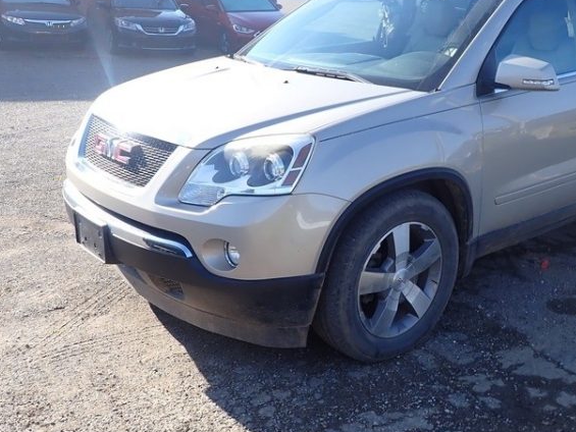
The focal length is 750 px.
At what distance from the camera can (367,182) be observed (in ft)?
10.9

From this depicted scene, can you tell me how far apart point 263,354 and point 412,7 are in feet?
7.05

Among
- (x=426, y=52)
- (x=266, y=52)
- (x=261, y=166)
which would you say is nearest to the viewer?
(x=261, y=166)

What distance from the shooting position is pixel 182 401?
340cm

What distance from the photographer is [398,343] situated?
12.1 ft

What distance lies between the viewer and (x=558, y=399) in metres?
3.36

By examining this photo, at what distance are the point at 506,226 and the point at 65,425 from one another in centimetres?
244

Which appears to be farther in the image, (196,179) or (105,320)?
(105,320)

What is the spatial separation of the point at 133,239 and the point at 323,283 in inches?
34.7

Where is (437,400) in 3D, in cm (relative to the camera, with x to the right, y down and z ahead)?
(68, 83, 338)

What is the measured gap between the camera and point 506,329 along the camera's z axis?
4.00m

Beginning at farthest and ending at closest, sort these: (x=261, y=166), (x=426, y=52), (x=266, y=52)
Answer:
1. (x=266, y=52)
2. (x=426, y=52)
3. (x=261, y=166)

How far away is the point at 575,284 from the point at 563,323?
576mm

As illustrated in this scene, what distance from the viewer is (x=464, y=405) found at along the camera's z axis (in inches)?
131

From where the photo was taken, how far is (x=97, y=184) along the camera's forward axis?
372cm

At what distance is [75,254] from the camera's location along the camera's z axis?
502 centimetres

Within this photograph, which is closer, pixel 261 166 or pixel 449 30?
pixel 261 166

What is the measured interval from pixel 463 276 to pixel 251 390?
4.57 feet

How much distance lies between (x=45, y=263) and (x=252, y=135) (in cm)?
219

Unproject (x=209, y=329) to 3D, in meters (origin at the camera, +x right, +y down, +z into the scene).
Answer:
(-0.36, 0.53, 3.56)

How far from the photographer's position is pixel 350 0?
15.6 feet

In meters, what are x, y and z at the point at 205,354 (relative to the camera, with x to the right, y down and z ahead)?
(-0.41, 0.68, 3.80)

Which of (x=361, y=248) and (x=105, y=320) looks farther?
(x=105, y=320)
